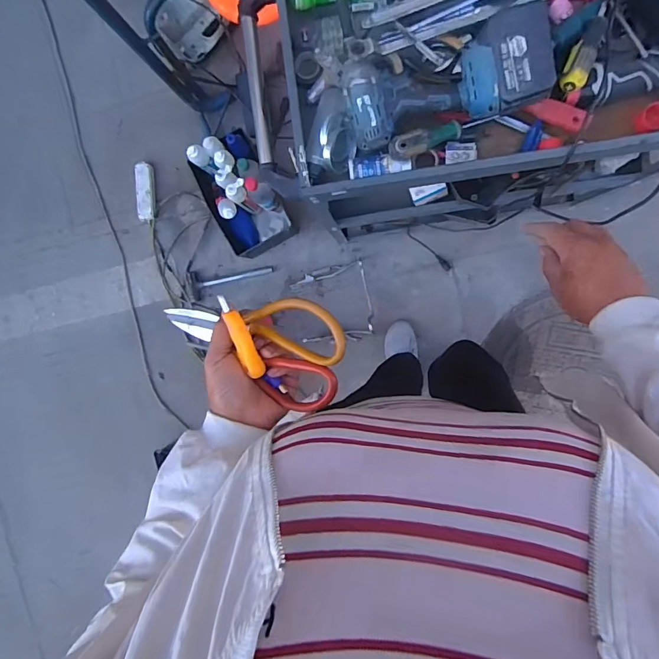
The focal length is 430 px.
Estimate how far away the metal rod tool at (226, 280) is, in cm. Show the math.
Edges: (188, 279), (274, 271)
True size parallel to the image plane ≈ 27.9 cm
Size in the image = √((274 - 188)² + (279 - 271)²) = 86 px
Depth = focal length × true size / size in the image = 430 × 27.9 / 86 = 139.5 cm
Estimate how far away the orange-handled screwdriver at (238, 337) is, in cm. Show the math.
Edges: (222, 296), (259, 378)
True size parallel to the image plane ≈ 8.3 cm
Size in the image = √((259 - 222)² + (378 - 296)²) = 90 px
Depth = focal length × true size / size in the image = 430 × 8.3 / 90 = 39.7 cm
